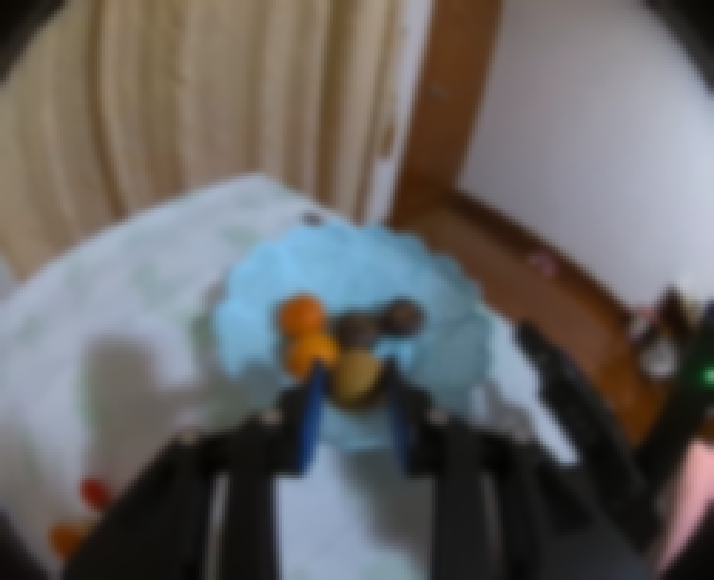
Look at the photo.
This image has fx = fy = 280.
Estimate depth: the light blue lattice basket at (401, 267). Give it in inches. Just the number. 11.0
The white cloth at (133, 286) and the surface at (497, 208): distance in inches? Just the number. 95.5
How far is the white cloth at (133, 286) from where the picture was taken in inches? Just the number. 9.8
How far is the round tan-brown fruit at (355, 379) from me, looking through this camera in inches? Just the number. 4.4
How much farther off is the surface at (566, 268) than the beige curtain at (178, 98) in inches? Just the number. 56.2
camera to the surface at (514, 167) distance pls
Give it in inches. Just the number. 68.7
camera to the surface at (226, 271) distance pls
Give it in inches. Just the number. 11.3
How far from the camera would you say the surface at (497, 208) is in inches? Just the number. 79.8
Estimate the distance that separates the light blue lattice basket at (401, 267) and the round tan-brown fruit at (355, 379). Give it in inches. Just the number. 7.3
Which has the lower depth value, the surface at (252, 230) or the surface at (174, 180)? surface at (252, 230)
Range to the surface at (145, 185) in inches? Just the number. 19.5
